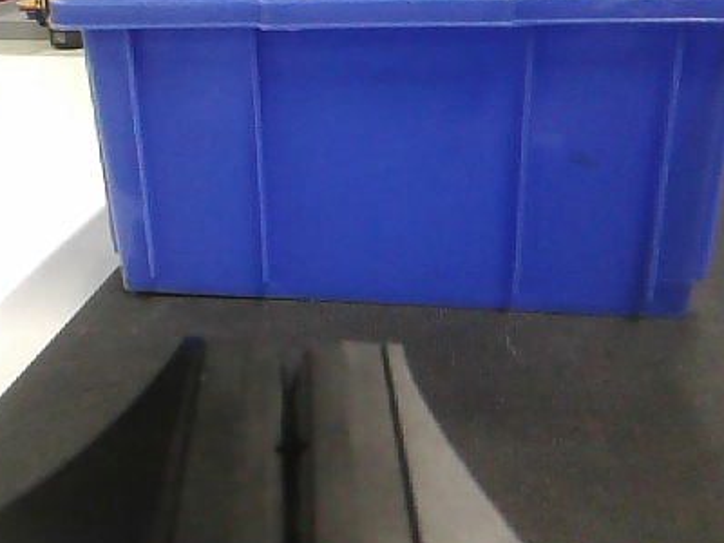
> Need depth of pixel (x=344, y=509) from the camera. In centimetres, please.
8.6 centimetres
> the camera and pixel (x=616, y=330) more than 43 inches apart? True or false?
false
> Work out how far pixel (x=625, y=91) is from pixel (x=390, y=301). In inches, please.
6.4 inches
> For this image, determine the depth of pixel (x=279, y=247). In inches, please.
19.3 inches
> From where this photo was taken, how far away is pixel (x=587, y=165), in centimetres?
45.3 centimetres
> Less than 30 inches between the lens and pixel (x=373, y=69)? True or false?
true
